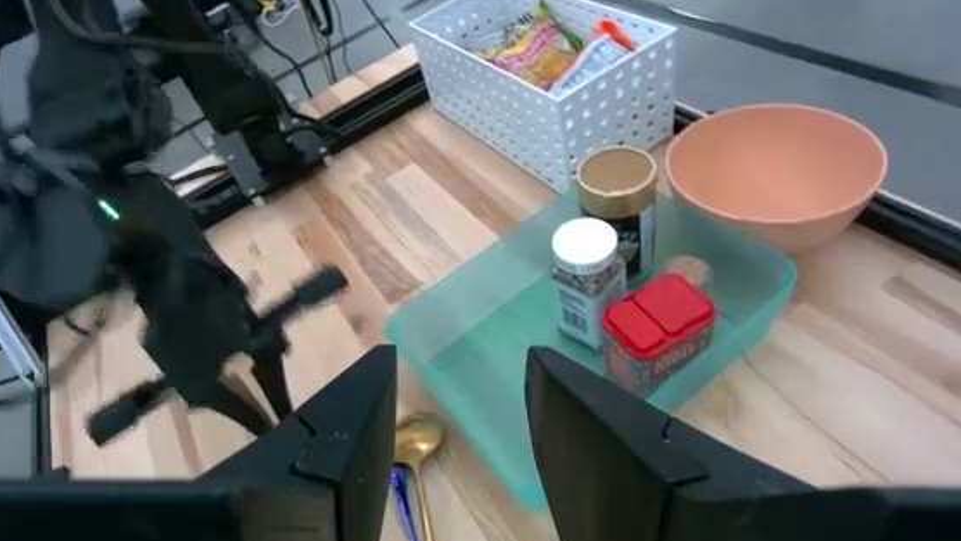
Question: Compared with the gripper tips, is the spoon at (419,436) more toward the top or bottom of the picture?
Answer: bottom

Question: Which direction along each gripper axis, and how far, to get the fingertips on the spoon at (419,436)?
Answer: left by 0.2 inches, down by 8.7 inches, forward by 10.9 inches

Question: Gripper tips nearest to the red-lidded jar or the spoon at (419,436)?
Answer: the red-lidded jar

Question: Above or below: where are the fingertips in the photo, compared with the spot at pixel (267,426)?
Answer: above

